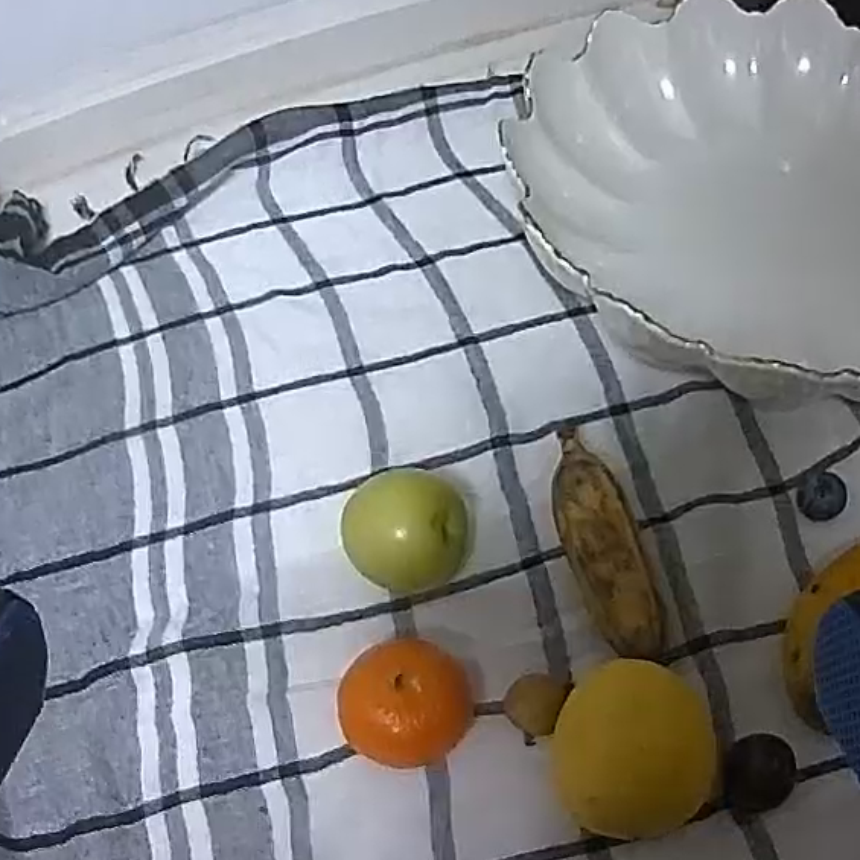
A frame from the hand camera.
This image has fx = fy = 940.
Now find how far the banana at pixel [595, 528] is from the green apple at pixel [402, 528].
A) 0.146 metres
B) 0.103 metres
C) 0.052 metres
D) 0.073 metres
D)
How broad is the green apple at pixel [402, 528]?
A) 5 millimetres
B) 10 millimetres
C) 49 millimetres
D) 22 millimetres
C)
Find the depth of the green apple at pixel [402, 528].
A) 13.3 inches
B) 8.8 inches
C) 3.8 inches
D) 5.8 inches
A)
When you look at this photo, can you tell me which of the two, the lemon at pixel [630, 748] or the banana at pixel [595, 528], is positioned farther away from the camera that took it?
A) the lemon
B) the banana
B)
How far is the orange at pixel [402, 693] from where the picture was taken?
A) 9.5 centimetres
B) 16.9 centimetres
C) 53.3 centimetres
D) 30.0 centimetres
D)
